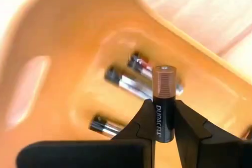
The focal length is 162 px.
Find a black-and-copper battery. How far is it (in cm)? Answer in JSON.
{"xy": [165, 106], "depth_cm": 9.1}
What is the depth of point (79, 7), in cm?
12.2
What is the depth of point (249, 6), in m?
0.12
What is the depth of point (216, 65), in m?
0.14
